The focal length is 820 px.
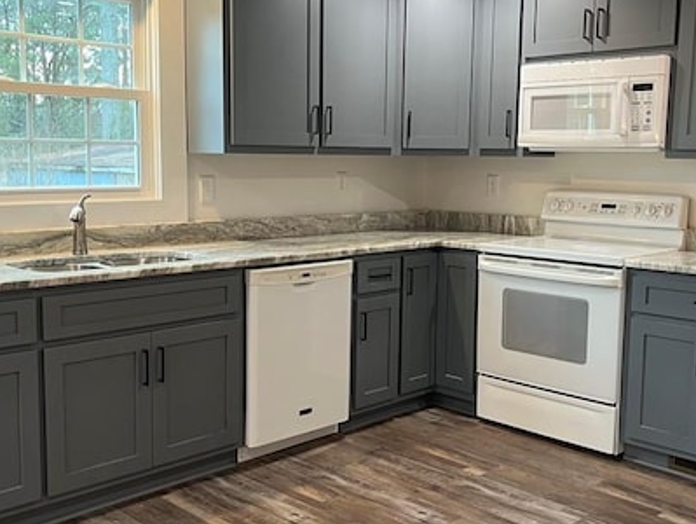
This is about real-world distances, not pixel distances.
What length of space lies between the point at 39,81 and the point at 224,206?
1027mm

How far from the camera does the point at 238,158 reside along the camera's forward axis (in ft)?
13.4

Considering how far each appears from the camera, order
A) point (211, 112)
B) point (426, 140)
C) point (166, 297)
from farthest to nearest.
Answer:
point (426, 140)
point (211, 112)
point (166, 297)

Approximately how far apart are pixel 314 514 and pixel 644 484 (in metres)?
1.38

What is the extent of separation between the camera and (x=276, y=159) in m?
4.25

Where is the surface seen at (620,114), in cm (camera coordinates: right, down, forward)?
(123, -67, 371)

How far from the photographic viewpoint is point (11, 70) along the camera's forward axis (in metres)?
3.36

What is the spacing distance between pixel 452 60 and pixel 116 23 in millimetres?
1713

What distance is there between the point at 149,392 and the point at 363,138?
1781 mm

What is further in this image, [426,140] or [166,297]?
[426,140]

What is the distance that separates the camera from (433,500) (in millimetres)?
3195

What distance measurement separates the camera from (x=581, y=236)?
4.22 meters

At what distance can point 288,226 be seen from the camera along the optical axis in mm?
4269

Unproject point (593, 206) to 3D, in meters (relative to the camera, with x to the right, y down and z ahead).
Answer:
(1.24, -0.28, 4.15)

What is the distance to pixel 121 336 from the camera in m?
2.99

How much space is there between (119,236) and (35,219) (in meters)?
0.37

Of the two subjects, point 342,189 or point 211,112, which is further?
point 342,189

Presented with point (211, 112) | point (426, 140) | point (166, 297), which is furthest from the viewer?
point (426, 140)

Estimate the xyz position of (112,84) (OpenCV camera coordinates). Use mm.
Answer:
(-1050, -790, 3684)

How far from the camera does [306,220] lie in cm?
436

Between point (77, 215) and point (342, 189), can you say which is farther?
point (342, 189)

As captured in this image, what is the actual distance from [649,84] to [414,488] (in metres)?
2.03

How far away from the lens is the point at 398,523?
300 cm
